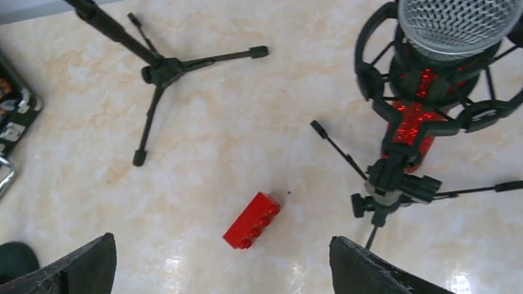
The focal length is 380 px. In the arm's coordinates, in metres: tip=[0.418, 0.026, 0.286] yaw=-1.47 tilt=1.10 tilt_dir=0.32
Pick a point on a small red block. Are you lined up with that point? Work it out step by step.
Small red block: pixel (254, 218)
Where the gripper would land, going straight down: (326, 255)
Offset right in the picture ≈ -0.067 m
Offset up in the picture ≈ 0.037 m
Picture right, in the arm's axes = (cos(yaw), sin(yaw)) = (cos(-1.47), sin(-1.47)) = (0.101, -0.995)
Picture up, in the arm's axes = (-sin(yaw), cos(yaw)) = (0.995, 0.101)
Move = offset right * picture right + offset up * picture up = -0.067 * (0.101, -0.995) + 0.037 * (0.995, 0.101) = (0.030, 0.070) m
Goal = tip + move = (0.418, 0.026) + (0.030, 0.070) = (0.448, 0.096) m
Distance to move = sqrt(0.030^2 + 0.070^2) = 0.076 m
Lined up (within 0.02 m)? 0.076 >= 0.02, so no
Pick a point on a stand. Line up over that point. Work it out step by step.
Stand: pixel (163, 69)
Where the gripper would land, going straight down: (326, 255)
Offset right in the picture ≈ -0.173 m
Offset up in the picture ≈ 0.217 m
Picture right, in the arm's axes = (cos(yaw), sin(yaw)) = (cos(-1.47), sin(-1.47)) = (0.101, -0.995)
Picture up, in the arm's axes = (-sin(yaw), cos(yaw)) = (0.995, 0.101)
Move = offset right * picture right + offset up * picture up = -0.173 * (0.101, -0.995) + 0.217 * (0.995, 0.101) = (0.198, 0.194) m
Goal = tip + move = (0.418, 0.026) + (0.198, 0.194) = (0.616, 0.220) m
Distance to move = sqrt(0.198^2 + 0.194^2) = 0.277 m
Lined up already (within 0.02 m)? 0.277 >= 0.02, so no
